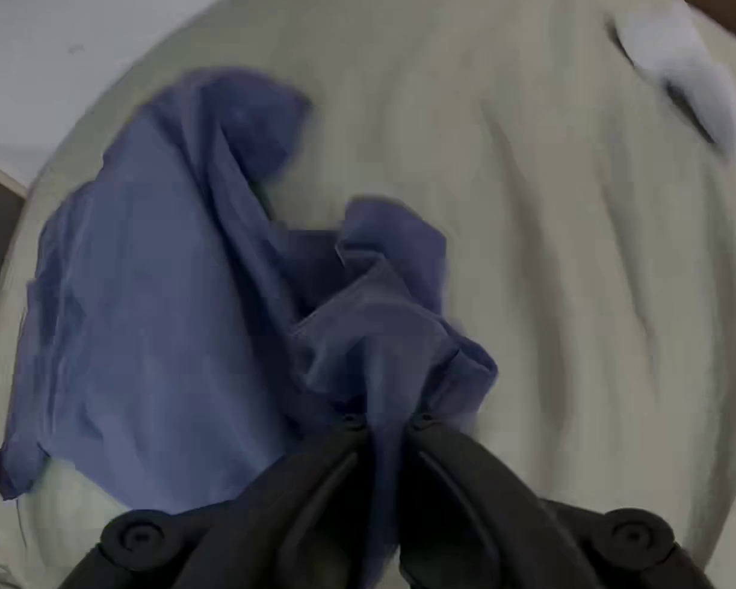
The additional distance from the camera to the spot at (327, 261), beyond the spot at (588, 292), is 0.040 meters.
The distance between the camera and the spot at (272, 189) comes out to 0.194 meters.
Comparing the spot at (632, 403) with the spot at (492, 111), the nearer to the camera is the spot at (632, 403).
The spot at (643, 217) sits 0.113 meters from the camera.
The distance separating the spot at (643, 217) and the spot at (547, 97) is roughly 0.084 meters.
The distance from the camera to the spot at (547, 97) is 0.146 meters.
